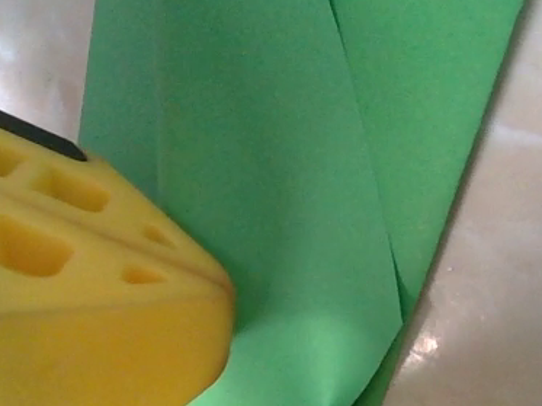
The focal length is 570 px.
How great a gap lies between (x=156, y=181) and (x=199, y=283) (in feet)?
0.139

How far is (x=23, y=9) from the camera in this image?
0.521 ft

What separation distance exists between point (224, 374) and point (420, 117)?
6.0 centimetres

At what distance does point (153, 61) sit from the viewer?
115mm

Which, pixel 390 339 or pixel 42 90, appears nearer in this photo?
pixel 390 339

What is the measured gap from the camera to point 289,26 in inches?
3.42

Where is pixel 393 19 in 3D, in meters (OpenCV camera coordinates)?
(0.016, -0.024, 0.077)

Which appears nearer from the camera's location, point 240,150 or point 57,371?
point 57,371

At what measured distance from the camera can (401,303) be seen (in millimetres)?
79

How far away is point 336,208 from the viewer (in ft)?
0.277

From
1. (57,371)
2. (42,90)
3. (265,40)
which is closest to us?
(57,371)

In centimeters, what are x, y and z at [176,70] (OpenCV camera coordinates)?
(-1.6, -2.3, 10.2)

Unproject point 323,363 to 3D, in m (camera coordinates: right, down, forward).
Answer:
(0.008, 0.025, 0.088)

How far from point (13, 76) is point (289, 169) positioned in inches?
4.42

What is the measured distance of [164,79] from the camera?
0.347 feet

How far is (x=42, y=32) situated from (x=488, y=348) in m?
0.133

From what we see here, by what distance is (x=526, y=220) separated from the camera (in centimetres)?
6.5

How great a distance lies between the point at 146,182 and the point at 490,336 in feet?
0.252

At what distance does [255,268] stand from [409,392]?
3.2 cm

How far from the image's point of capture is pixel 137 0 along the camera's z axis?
119mm

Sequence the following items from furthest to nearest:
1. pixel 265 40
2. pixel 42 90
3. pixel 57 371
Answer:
pixel 42 90 > pixel 265 40 > pixel 57 371

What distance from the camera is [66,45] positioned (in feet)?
0.471
